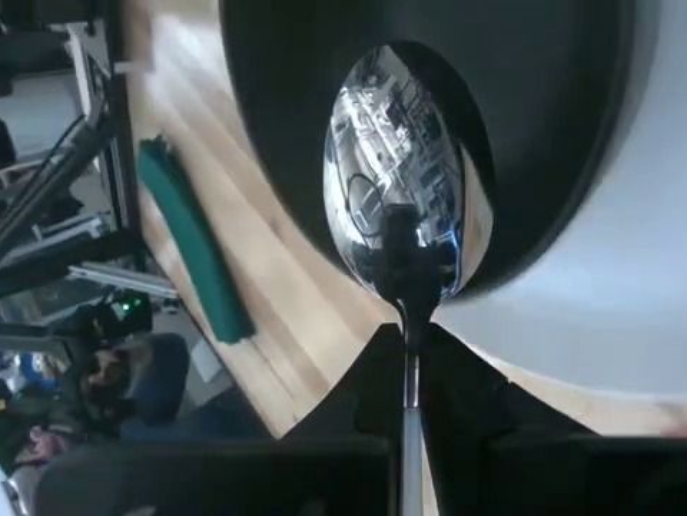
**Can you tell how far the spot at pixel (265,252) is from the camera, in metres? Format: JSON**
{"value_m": 0.420}

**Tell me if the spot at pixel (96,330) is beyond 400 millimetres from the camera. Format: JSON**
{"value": true}

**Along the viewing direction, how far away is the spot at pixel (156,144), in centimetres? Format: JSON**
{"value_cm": 48.3}

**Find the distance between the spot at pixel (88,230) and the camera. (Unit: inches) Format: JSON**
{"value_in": 28.6}

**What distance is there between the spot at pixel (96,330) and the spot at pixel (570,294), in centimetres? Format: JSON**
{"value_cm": 87.4}

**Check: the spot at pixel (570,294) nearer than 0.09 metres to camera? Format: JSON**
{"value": false}

